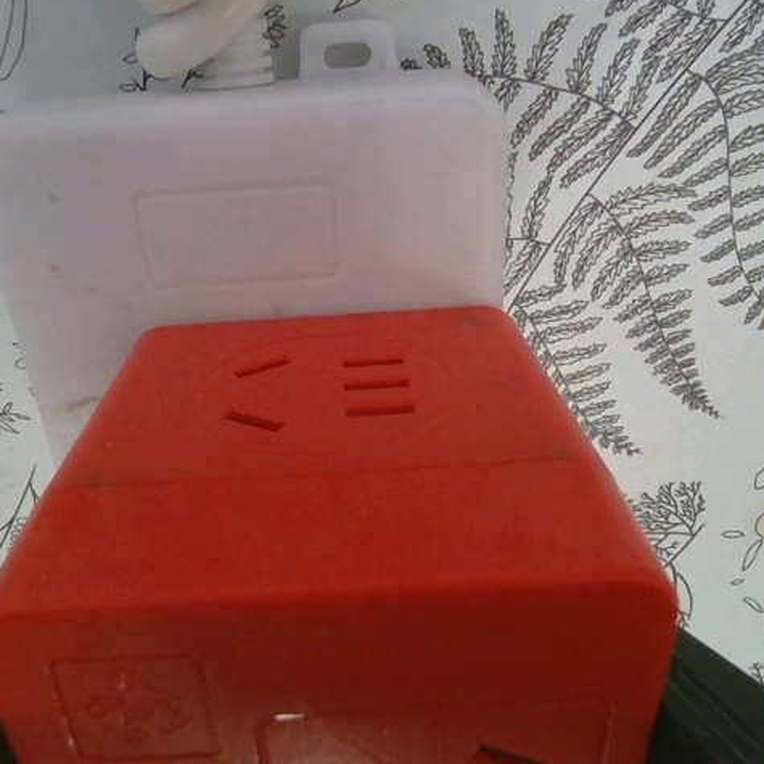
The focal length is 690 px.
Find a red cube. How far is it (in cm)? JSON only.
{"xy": [332, 575], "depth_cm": 6.0}
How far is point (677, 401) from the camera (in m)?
0.145
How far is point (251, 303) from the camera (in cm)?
10.5
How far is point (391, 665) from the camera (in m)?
0.062
